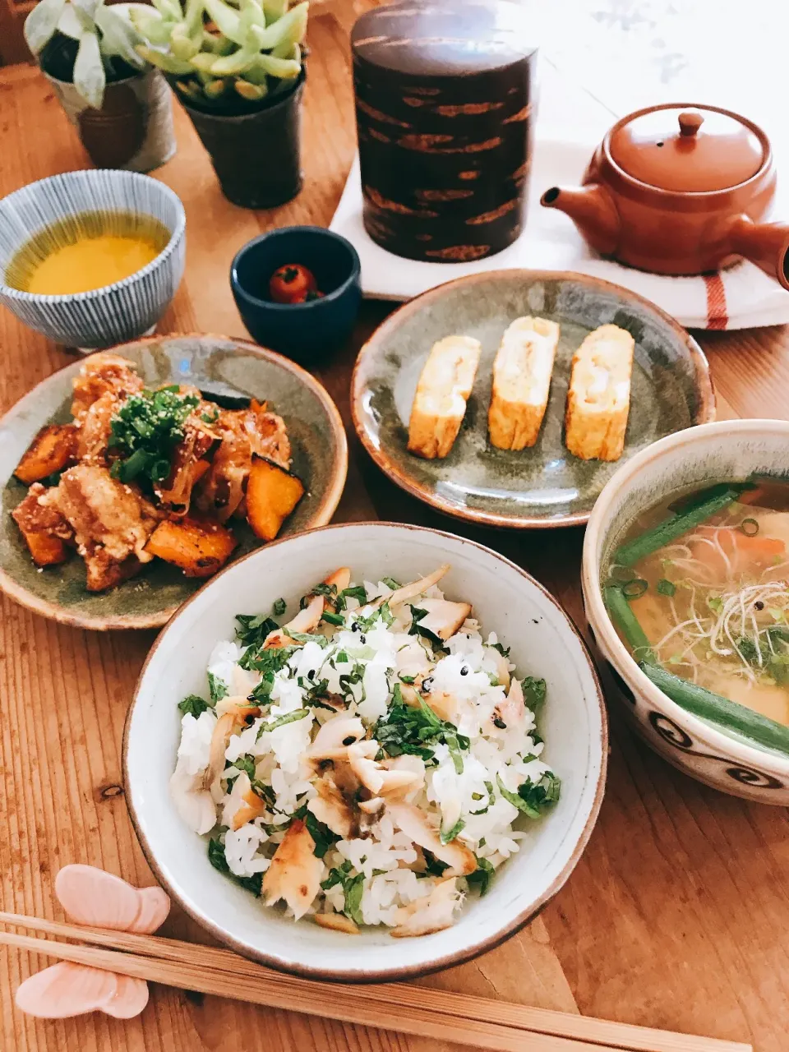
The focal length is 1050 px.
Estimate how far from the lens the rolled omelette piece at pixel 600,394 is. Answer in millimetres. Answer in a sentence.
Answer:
I'd say 414 mm.
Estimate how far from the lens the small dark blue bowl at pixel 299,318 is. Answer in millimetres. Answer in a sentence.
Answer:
I'd say 433 mm.
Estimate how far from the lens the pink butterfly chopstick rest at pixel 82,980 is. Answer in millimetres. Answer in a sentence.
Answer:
I'd say 317 mm.
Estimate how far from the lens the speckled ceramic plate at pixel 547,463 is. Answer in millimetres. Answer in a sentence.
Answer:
I'd say 419 mm.
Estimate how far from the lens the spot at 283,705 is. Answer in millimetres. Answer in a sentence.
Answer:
I'd say 324 mm.
